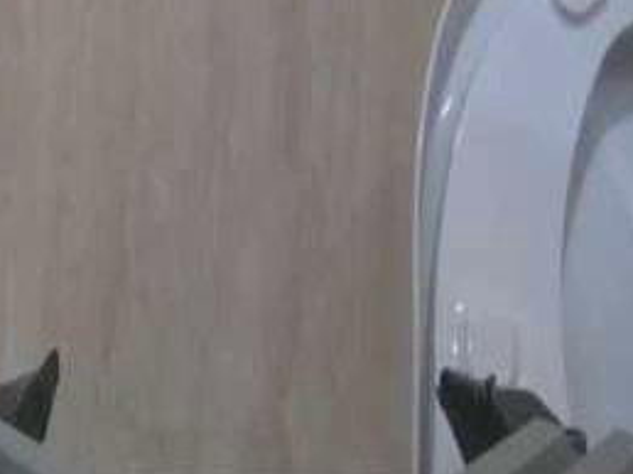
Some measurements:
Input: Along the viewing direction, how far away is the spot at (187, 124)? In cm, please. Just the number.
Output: 80.5
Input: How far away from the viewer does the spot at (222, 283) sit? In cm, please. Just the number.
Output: 80.8
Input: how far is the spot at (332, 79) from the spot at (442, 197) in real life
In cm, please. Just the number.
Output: 33.5
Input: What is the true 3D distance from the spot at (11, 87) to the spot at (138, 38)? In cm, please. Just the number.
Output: 13.6
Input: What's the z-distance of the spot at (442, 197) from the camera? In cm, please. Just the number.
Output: 51.5
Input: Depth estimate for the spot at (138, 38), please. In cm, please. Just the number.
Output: 80.0
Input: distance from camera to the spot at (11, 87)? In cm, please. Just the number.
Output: 78.0
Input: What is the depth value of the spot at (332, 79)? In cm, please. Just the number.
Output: 82.8
